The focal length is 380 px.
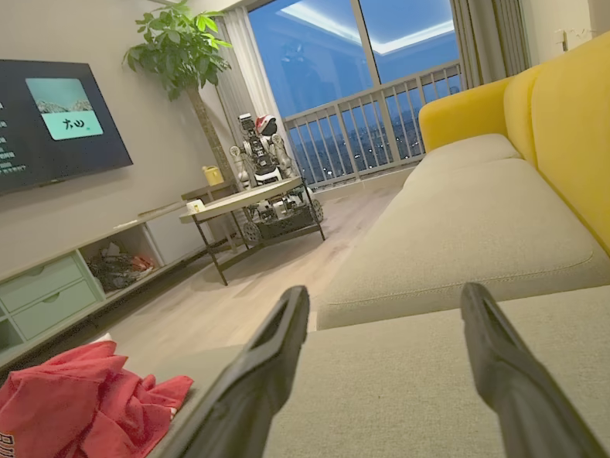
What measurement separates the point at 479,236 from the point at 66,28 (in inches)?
116.95

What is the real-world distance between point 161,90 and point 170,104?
11.6cm

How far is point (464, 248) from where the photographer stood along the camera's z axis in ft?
2.184

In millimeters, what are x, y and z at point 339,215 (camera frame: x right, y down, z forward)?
(271, -104, 3007)

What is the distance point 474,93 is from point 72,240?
255.3 centimetres

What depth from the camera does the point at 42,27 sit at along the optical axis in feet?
8.361

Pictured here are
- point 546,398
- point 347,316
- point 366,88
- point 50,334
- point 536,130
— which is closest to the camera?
point 546,398

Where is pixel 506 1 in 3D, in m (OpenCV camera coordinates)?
(1.449, -1.660, 2.550)

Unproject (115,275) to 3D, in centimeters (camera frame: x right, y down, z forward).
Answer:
(-108.1, 26.9, 245.2)

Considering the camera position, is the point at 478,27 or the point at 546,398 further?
the point at 478,27

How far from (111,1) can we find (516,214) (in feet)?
10.820

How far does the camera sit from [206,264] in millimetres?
2982

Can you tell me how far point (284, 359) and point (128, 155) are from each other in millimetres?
2982

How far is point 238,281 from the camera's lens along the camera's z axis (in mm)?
2254

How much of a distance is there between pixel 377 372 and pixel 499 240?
15.57 inches

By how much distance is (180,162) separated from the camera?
10.571 ft

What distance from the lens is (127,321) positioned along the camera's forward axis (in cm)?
231.6

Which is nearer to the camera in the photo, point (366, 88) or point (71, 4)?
point (71, 4)

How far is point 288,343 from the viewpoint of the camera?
0.088m

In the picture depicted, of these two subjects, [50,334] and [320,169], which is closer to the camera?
[50,334]

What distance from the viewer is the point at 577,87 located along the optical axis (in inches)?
24.83

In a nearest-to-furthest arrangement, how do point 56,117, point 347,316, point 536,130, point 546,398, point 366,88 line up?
point 546,398 < point 347,316 < point 536,130 < point 56,117 < point 366,88

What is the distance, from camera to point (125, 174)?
111.61 inches
